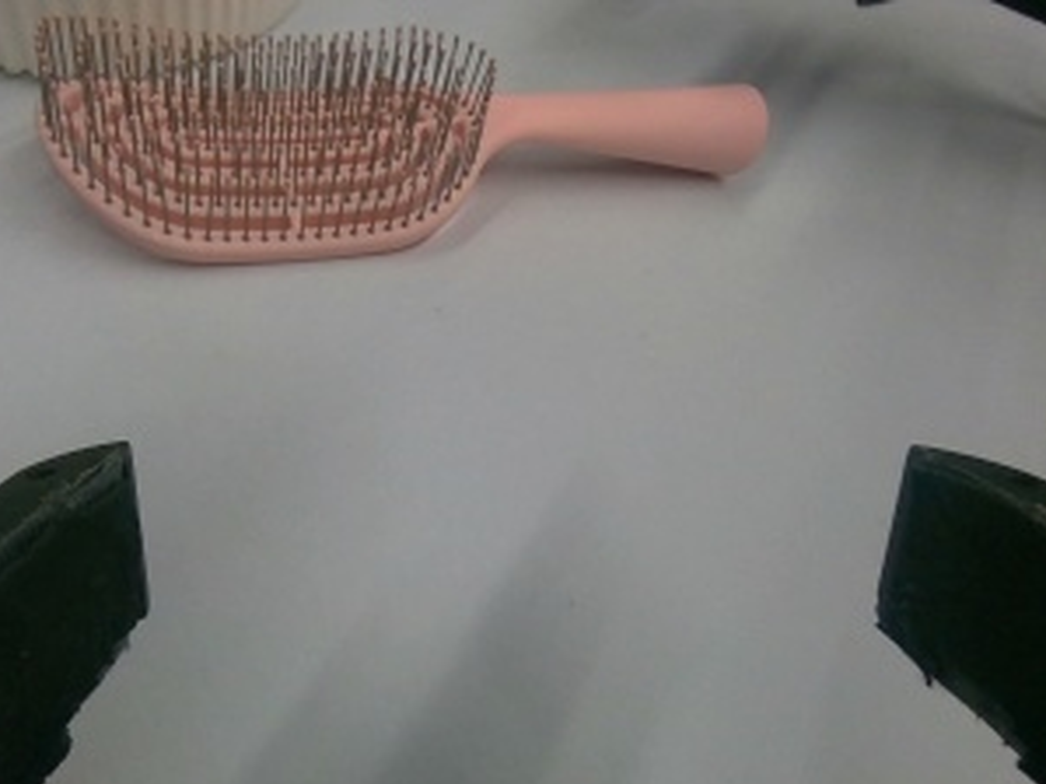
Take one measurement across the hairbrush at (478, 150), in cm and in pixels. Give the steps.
Actual size: about 22.3 cm
Endpoints: (43, 136), (753, 159)
Size in pixels = sqrt((753 - 43)^2 + (159 - 136)^2) = 710 px
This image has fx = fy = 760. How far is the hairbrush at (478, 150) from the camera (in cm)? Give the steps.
Depth = focal length * actual size / size in pixels = 760 * 22.3 / 710 = 23.9 cm
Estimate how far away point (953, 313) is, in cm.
25.9
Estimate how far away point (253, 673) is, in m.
0.142
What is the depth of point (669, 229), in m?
0.254
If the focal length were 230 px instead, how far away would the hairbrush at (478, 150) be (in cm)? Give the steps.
Depth = focal length * actual size / size in pixels = 230 * 22.3 / 710 = 7.2 cm
